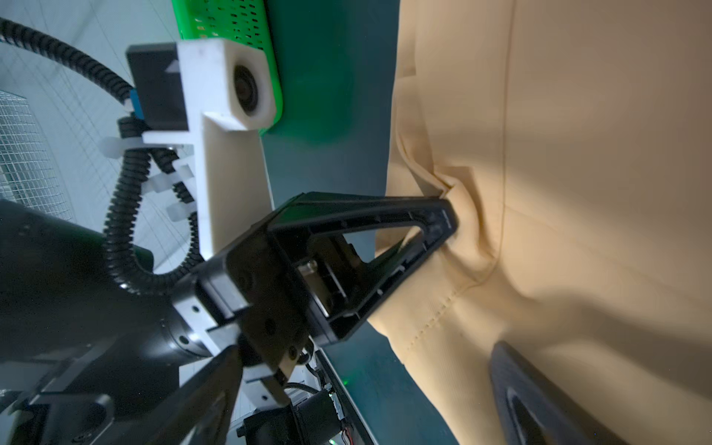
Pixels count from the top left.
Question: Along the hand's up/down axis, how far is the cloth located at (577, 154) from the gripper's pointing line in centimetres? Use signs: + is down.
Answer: -6.9

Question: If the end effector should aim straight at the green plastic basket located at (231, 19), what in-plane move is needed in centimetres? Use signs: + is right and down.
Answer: -14.7, -14.7

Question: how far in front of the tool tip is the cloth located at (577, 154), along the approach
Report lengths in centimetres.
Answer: 1.4

